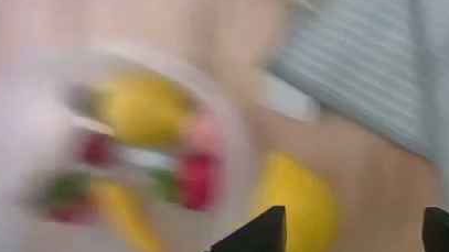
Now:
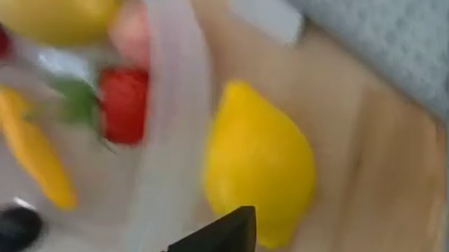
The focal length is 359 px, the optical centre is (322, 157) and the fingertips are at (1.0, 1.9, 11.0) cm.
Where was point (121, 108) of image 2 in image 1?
[198, 186]
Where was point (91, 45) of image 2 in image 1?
[174, 145]
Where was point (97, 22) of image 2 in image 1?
[178, 129]
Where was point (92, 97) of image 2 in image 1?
[177, 180]
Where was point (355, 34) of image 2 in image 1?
[358, 108]
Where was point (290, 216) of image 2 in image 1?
[321, 251]
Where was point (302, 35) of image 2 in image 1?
[321, 116]
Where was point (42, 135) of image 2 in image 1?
[138, 213]
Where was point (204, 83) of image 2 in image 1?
[251, 160]
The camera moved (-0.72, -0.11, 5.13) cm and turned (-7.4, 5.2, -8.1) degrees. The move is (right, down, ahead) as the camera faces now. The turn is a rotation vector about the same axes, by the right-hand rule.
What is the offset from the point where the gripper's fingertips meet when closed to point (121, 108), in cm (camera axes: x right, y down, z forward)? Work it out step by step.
Same point in image 1: (198, 186)
Lens distortion: small
Without the rotation = (198, 186) rotated by (7.4, -5.2, 8.1) degrees = (160, 119)
Shift in x = 160 − 121 = 39 px
Pixels from centre = 160 − 322 = -162 px
Depth = (focal length × move right − pixels from centre × move ahead) ÷ shift = (359 × (-0.72) − (-162) × 5.13) ÷ 39 = (-258.48 − (-831.06)) ÷ 39 = 572.58 ÷ 39 = 14.7 cm
Right of the camera = (x − centre x) × depth ÷ focal length = (121 − 322) × 14.7 ÷ 359 = -8.2 cm
Down from the camera = (y − centre y) × depth ÷ focal length = (108 − 157) × 14.7 ÷ 359 = -2.0 cm
Offset = (right, down, depth) − fingertips = (-8.2, -2.0, 14.7) − (1.0, 1.9, 11.0) = (-9.2, -3.9, 3.7) cm
If I closed now, would that point be between the fingertips? no
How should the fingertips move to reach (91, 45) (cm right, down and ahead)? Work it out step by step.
Same point in image 1: (174, 145)
Lens distortion: small
Without the rotation = (174, 145) rotated by (7.4, -5.2, 8.1) degrees = (138, 72)
Shift in x = 138 − 91 = 47 px
Pixels from centre = 138 − 322 = -184 px
Depth = (focal length × move right − pixels from centre × move ahead) ÷ shift = (359 × (-0.72) − (-184) × 5.13) ÷ 47 = (-258.48 − (-943.92)) ÷ 47 = 685.44 ÷ 47 = 14.6 cm
Right of the camera ≈ -9.6 cm
Down from the camera ≈ -4.6 cm
Offset = (right, down, depth) − fingertips = (-9.6, -4.6, 14.6) − (1.0, 1.9, 11.0) = (-10.6, -6.5, 3.6) cm
If I closed now, would that point be between the fingertips? no
